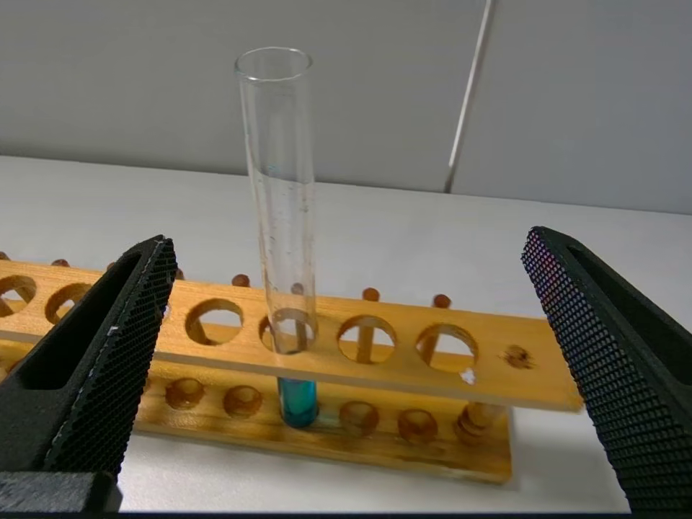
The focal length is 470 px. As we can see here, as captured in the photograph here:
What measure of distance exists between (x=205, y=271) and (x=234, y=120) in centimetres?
12.1

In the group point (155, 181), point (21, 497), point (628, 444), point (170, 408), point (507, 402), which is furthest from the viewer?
point (155, 181)

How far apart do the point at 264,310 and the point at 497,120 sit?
22.7 cm

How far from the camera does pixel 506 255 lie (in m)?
0.329

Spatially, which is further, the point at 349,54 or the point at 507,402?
the point at 349,54

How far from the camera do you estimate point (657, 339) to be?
0.093 metres

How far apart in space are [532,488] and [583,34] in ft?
0.815

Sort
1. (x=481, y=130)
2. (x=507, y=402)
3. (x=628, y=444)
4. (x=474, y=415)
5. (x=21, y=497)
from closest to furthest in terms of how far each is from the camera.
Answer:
(x=21, y=497)
(x=628, y=444)
(x=507, y=402)
(x=474, y=415)
(x=481, y=130)

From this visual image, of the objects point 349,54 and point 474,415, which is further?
point 349,54

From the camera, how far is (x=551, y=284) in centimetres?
11.5

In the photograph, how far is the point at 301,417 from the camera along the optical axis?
0.219 metres

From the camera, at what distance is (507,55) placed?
0.293m

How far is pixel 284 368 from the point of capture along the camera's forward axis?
16.7 cm

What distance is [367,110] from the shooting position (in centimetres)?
33.2

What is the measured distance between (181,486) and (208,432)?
0.028m

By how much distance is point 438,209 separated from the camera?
360 mm

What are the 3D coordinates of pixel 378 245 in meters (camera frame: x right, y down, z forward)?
(0.022, -0.010, 0.331)

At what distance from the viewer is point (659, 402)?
0.259 feet

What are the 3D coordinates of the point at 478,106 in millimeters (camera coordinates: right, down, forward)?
(87, -102, 320)

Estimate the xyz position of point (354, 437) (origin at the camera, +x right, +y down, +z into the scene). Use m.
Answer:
(0.004, 0.085, 0.224)

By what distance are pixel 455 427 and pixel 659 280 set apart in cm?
18.9

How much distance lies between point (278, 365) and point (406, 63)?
0.222m

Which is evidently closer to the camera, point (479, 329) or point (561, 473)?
point (479, 329)
